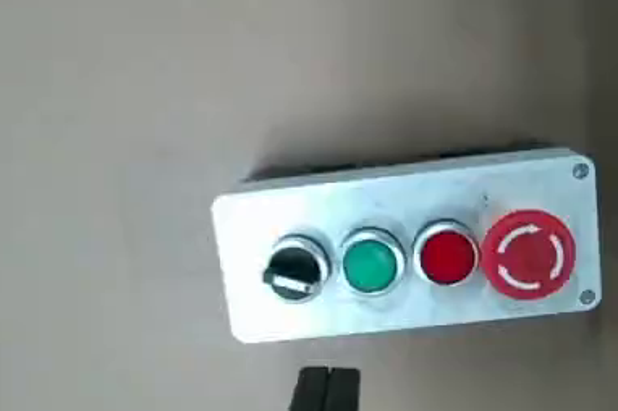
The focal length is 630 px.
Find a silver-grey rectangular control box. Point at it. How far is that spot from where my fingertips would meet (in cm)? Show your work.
Where the fingertips would meet: at (331, 402), depth ≈ 15.6 cm
Silver-grey rectangular control box: at (406, 246), depth ≈ 27.8 cm
Ahead = object depth - fingertip depth = 27.8 - 15.6 = 12.2 cm
Right of the fingertips ≈ 2.7 cm
Down from the fingertips ≈ -2.9 cm
Distance = √(ahead² + right² + down²) = √(12.2² + 2.7² + (-2.9)²) = 12.8 cm
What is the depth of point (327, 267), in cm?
27.4
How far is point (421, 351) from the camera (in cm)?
35.9
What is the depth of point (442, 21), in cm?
32.6
